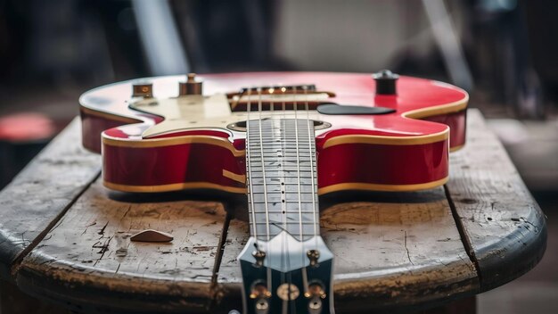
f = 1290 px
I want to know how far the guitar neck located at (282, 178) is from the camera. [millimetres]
About 1086 millimetres.

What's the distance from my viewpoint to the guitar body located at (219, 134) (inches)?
The depth is 47.0 inches.

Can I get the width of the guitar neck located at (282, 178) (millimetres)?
The guitar neck located at (282, 178): about 58 millimetres.

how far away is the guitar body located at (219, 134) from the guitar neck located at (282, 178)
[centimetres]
Estimated: 12.8 centimetres.

